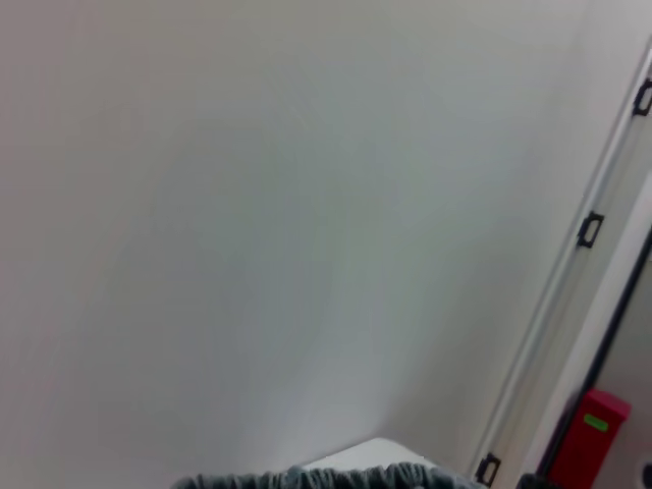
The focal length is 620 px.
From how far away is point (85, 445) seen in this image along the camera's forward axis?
40.3cm

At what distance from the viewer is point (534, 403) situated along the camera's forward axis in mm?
2106

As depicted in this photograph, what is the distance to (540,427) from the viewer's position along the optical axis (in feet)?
6.980

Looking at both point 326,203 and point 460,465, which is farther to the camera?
point 460,465

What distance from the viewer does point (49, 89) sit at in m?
0.295

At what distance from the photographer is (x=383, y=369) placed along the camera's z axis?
2.488ft

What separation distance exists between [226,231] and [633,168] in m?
1.961

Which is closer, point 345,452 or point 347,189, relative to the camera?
point 347,189

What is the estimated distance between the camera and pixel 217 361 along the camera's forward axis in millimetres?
482

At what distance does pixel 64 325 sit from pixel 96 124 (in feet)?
0.380

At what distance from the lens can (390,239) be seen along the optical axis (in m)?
0.642

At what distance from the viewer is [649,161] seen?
2028mm

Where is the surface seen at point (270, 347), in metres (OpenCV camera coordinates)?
(-0.042, 0.087, 0.536)

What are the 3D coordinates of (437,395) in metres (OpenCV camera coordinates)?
(0.185, 0.232, 0.974)

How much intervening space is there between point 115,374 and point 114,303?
5.4cm

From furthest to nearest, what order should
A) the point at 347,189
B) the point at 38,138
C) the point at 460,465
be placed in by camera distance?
the point at 460,465 → the point at 347,189 → the point at 38,138

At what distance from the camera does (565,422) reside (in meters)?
2.581

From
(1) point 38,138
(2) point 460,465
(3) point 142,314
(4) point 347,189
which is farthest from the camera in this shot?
(2) point 460,465

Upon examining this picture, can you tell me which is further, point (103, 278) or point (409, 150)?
point (409, 150)

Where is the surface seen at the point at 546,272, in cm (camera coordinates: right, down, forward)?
(44.4, 4.9, 122.1)

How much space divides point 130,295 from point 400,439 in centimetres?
62.8

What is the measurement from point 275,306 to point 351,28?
22.6 cm

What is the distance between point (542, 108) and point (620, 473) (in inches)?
90.77
